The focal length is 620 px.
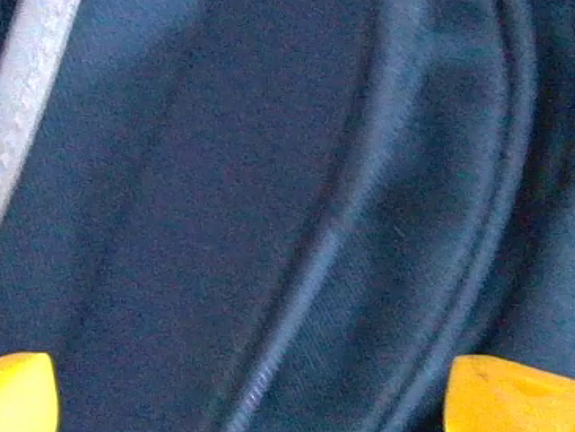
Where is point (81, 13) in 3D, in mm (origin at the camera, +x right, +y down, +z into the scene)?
(-35, -34, 99)

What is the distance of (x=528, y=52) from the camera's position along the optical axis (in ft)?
0.375

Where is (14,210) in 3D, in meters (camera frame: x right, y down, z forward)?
(-0.048, -0.001, 0.107)

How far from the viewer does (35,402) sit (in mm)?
87

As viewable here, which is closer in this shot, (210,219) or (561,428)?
(561,428)

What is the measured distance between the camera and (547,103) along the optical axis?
0.123 meters

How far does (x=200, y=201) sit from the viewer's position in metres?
0.105

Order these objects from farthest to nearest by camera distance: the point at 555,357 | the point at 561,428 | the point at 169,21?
the point at 555,357, the point at 169,21, the point at 561,428

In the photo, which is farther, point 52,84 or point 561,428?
point 52,84

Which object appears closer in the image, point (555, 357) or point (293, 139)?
point (293, 139)

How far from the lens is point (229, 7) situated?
0.101m

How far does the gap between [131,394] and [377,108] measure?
2.59 inches

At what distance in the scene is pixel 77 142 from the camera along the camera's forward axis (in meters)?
0.104

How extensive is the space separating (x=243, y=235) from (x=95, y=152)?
0.030 metres

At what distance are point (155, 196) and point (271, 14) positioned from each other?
0.037 metres

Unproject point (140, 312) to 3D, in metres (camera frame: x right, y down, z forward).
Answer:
(-0.026, 0.017, 0.109)

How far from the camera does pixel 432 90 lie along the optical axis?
0.113 meters

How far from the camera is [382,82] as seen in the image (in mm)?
99

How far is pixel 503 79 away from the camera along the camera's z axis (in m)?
0.113

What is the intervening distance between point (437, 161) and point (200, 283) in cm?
4.8

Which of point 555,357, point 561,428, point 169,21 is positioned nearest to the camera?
point 561,428

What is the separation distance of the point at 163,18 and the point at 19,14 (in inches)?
0.95
